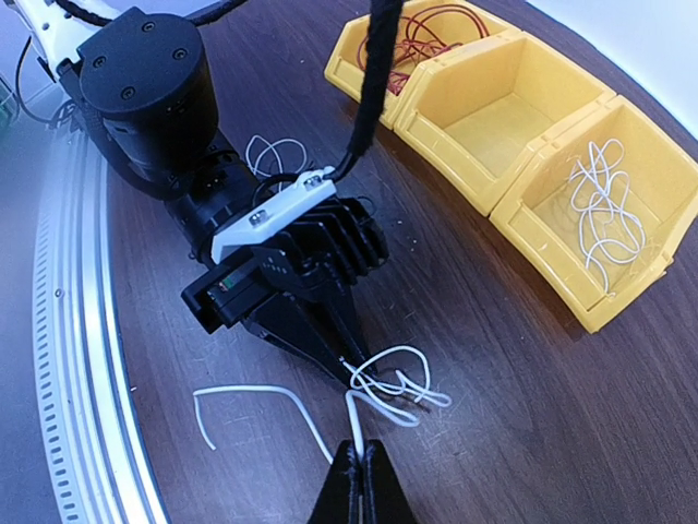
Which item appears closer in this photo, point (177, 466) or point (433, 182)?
point (177, 466)

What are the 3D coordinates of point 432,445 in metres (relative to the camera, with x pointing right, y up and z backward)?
(0.054, -0.128, -0.229)

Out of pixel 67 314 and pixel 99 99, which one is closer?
pixel 99 99

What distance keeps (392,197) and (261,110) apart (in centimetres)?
19.7

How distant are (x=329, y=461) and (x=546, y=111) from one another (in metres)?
0.389

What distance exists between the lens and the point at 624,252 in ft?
0.882

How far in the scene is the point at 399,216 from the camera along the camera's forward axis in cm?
31.2

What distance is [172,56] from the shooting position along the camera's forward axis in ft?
0.404

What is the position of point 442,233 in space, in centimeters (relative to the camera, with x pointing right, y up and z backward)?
(7.3, 2.2, -30.2)

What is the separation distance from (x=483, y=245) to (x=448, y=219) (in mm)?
37

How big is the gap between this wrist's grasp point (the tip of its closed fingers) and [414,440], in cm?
16.2

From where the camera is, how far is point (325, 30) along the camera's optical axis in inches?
18.47

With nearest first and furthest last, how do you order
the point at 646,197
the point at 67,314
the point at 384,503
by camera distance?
the point at 384,503
the point at 646,197
the point at 67,314

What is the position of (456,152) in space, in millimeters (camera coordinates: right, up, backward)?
(83, 86, -283)

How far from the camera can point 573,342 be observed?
24.7cm

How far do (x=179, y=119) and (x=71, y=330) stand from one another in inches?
11.59

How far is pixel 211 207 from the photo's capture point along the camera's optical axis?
18.7 centimetres

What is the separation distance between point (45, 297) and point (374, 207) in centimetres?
37.7

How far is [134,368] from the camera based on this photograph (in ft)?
0.897

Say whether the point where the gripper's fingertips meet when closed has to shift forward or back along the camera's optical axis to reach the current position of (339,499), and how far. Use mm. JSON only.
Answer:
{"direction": "back", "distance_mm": 29}

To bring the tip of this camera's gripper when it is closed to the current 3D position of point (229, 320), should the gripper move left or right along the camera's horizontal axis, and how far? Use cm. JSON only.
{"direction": "left", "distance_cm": 6.1}

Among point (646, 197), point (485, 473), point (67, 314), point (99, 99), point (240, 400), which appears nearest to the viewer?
point (99, 99)

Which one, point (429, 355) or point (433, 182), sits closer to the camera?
point (429, 355)

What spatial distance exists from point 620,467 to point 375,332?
0.733ft

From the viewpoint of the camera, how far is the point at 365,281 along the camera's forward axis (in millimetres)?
289

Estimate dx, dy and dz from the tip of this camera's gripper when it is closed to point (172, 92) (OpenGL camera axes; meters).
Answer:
(-0.072, 0.119, -0.029)

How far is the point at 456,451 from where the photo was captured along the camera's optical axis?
8.87 inches
